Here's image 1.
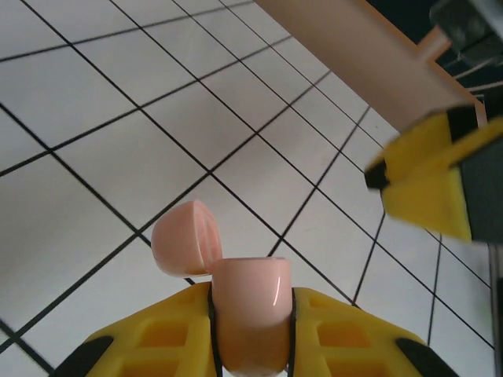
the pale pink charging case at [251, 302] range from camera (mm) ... 75
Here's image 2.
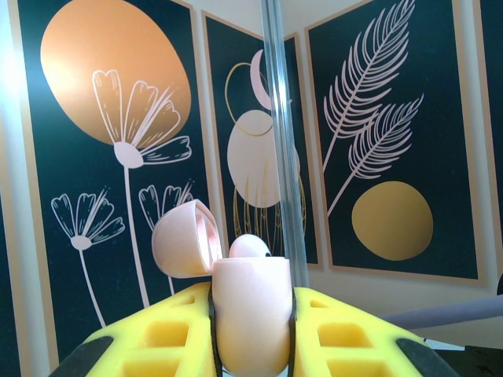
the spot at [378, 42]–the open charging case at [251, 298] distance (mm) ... 764
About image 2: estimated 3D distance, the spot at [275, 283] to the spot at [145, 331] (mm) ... 31
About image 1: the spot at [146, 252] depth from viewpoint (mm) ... 248
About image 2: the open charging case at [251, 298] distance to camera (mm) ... 71
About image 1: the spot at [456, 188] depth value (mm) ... 130
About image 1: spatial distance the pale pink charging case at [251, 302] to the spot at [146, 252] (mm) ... 193
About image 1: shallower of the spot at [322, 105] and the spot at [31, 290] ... spot at [31, 290]
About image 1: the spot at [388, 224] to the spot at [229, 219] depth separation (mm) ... 113
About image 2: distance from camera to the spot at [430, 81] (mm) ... 627
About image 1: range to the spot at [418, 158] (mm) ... 198
